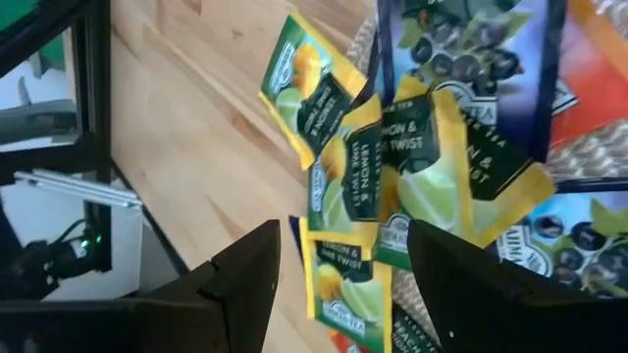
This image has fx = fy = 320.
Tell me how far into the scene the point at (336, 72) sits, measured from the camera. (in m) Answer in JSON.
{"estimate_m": 0.170}
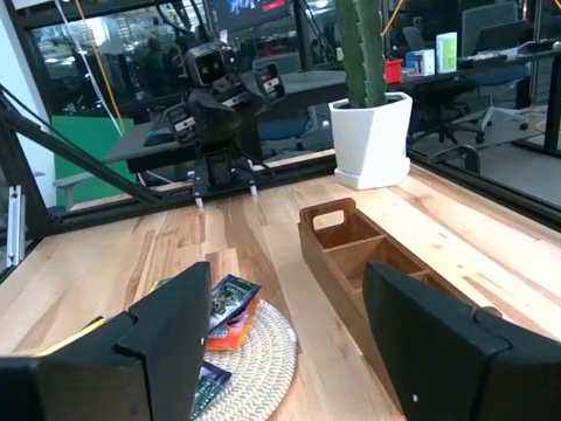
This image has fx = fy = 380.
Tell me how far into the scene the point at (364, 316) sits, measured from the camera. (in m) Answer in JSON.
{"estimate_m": 0.297}
